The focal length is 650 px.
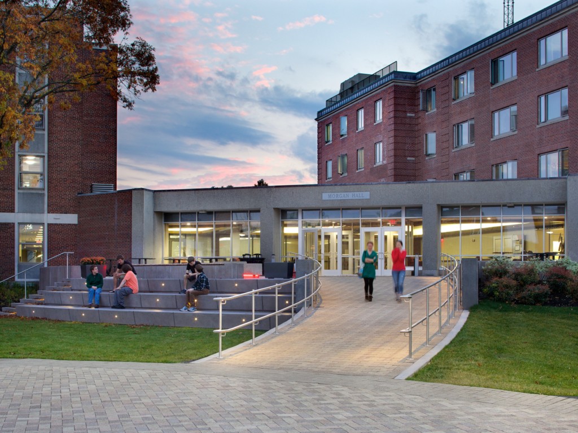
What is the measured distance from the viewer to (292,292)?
15406mm

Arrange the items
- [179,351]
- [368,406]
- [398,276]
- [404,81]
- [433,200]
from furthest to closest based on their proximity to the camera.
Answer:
[404,81], [433,200], [398,276], [179,351], [368,406]

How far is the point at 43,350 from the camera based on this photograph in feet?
44.5

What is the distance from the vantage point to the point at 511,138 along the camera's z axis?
1292 inches

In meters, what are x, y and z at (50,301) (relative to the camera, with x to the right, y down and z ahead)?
(-8.43, 3.01, 23.02)

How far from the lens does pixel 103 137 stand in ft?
110

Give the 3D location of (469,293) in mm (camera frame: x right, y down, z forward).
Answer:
(4659, 1977, 16766)

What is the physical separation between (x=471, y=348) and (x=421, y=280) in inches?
532

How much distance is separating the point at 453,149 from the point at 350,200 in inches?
388

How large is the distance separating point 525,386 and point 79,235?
90.6ft

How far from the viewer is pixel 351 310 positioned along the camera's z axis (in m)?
16.6

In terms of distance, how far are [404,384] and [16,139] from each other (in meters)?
14.3

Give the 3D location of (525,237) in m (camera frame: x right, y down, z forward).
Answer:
(10.75, 0.95, 29.64)

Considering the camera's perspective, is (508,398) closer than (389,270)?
Yes

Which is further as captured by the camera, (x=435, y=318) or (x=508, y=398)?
(x=435, y=318)

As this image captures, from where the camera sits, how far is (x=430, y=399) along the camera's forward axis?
7.87m

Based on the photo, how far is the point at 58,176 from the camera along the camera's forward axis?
32.8 metres

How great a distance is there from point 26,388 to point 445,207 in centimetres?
2450

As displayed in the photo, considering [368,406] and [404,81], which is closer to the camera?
[368,406]

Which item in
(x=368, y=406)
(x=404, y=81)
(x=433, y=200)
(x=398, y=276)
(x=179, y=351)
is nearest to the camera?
(x=368, y=406)

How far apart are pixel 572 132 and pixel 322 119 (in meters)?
23.5

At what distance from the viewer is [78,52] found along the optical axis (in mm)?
33031

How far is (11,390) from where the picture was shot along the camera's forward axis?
8.41 meters
